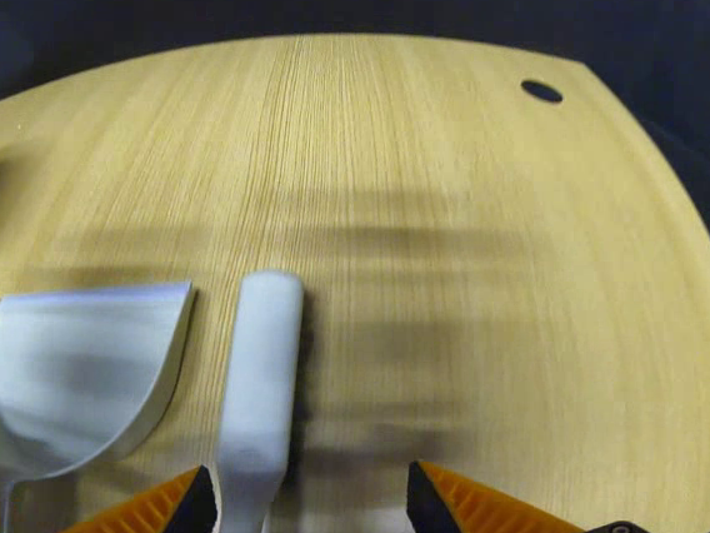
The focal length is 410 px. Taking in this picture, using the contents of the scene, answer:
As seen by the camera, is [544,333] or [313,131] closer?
[544,333]

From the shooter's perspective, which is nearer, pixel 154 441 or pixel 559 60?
pixel 154 441

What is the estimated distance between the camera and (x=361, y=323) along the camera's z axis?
238mm

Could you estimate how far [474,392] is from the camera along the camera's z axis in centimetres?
21.4

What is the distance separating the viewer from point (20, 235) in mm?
276

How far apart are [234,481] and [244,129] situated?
320 millimetres

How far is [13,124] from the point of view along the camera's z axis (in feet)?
1.297

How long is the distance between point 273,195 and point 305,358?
143mm

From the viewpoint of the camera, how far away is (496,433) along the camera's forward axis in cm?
20.0

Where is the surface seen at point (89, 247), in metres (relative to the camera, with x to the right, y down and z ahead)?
(-0.210, -0.022, 0.268)

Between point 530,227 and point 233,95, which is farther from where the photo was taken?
point 233,95

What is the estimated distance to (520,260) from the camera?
26.3 cm

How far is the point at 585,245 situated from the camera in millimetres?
272

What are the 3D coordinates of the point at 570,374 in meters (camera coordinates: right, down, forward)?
(0.139, 0.072, 0.219)

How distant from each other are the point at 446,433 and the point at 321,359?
0.087m

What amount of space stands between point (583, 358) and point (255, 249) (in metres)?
0.235

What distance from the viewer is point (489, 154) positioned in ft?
1.055

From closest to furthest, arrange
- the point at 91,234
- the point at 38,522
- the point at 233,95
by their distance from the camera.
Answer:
the point at 38,522 → the point at 91,234 → the point at 233,95

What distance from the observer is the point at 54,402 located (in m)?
0.192

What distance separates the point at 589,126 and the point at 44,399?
0.565 metres

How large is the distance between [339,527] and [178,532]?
11.5cm

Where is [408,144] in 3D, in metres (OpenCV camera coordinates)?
(0.047, -0.118, 0.325)

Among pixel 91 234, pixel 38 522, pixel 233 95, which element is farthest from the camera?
pixel 233 95
